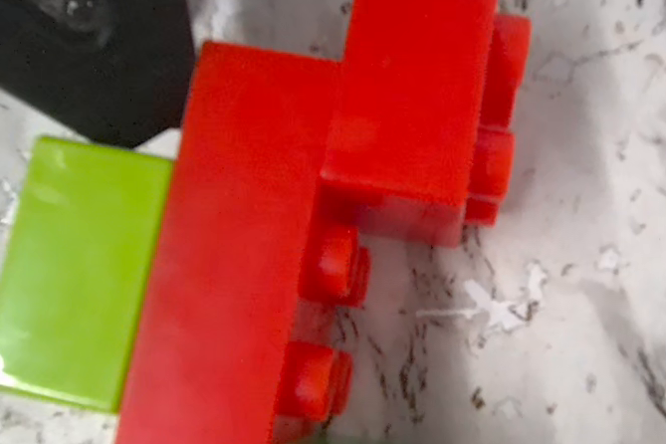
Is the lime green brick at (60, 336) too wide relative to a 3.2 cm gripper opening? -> No
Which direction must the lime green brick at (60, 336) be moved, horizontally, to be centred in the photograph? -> right
